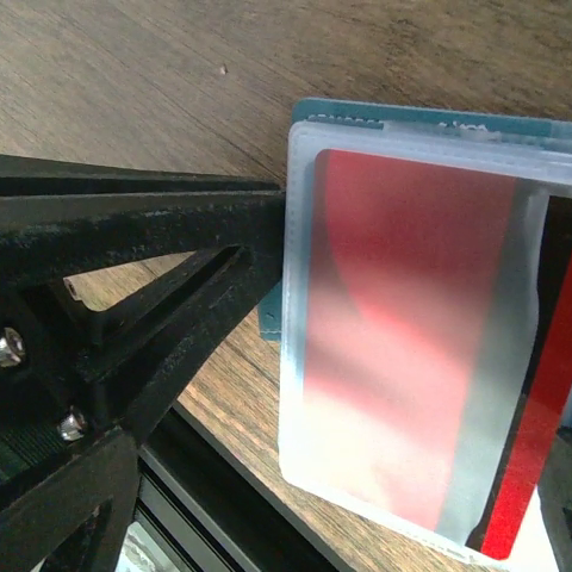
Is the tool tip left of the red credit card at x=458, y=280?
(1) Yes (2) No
(1) Yes
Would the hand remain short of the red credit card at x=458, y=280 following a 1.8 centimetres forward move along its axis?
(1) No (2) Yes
(1) No
